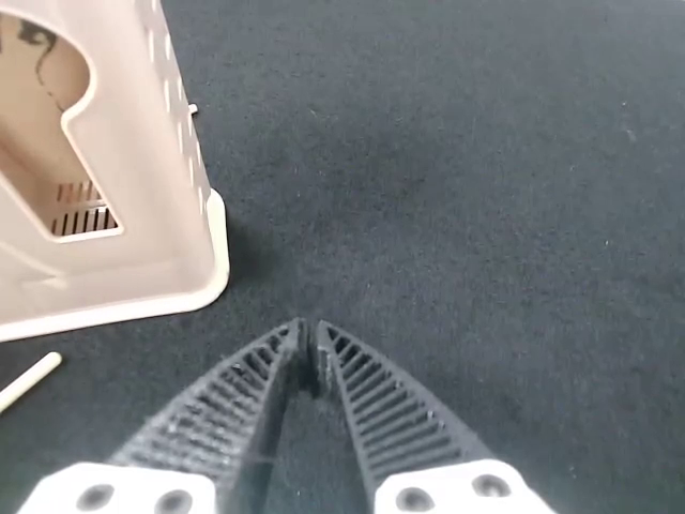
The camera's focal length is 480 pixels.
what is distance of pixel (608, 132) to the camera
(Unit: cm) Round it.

27 centimetres.

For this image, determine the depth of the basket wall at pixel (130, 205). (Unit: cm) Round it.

Around 16 centimetres.

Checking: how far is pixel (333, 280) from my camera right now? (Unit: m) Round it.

Close to 0.22 metres.

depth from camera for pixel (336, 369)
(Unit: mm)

It's roughly 113 millimetres from the lens.

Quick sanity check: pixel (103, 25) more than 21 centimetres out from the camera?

no

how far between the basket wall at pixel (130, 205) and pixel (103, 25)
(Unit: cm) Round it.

~6 centimetres

